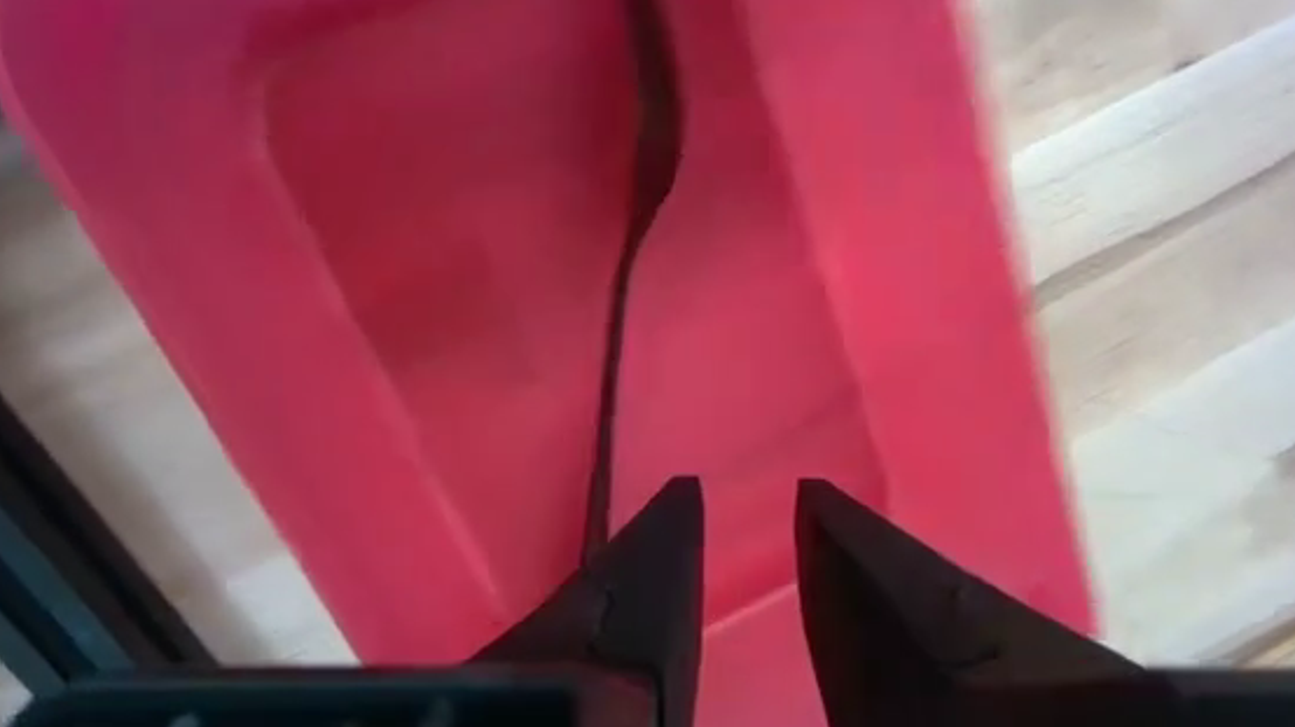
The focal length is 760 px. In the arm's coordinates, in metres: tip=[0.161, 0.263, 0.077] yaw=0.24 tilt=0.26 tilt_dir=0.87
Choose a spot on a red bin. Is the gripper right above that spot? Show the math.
Red bin: at (863, 255)
Going straight down, the gripper lands at: (654, 390)
Offset right in the image ≈ 0.054 m
Offset up in the image ≈ 0.033 m
Image right, in the arm's axes = (cos(yaw), sin(yaw)) = (cos(0.24), sin(0.24)) = (0.971, 0.238)
Image up, in the arm's axes = (-sin(yaw), cos(yaw)) = (-0.238, 0.971)
Move = offset right × image right + offset up × image up = 0.054 × (0.971, 0.238) + 0.033 × (-0.238, 0.971) = (0.045, 0.045) m
Target = tip + move = (0.161, 0.263) + (0.045, 0.045) = (0.206, 0.308) m
Length of the move = √(0.045² + 0.045²) = 0.064 m
Lined up (within 0.02 m)? 0.064 ≥ 0.02, so no
